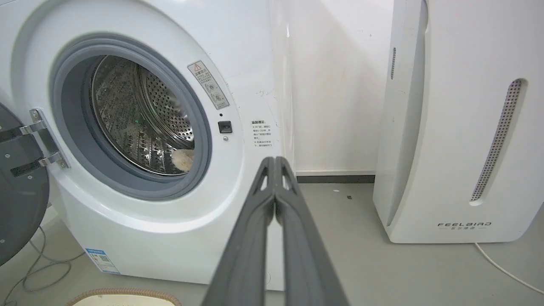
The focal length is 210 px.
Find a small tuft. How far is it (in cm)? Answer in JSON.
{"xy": [183, 158], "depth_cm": 54.0}
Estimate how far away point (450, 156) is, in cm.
48.0
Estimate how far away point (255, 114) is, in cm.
33.1
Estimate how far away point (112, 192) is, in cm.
49.0
